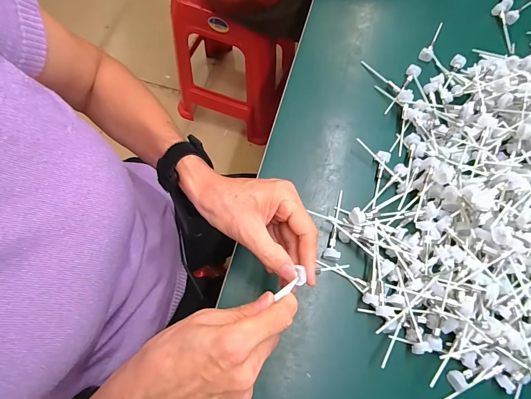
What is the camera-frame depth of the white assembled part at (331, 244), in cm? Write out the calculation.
Opposite edges: (342, 190), (323, 258)
Real size across the view ≈ 8.4 cm
Size in the image = sqrt((342 - 323)^2 + (258 - 190)^2) = 71 px
Focal length ≈ 320 px
Depth = focal length * real size / size in the image = 320 * 8.4 / 71 = 37.9 cm
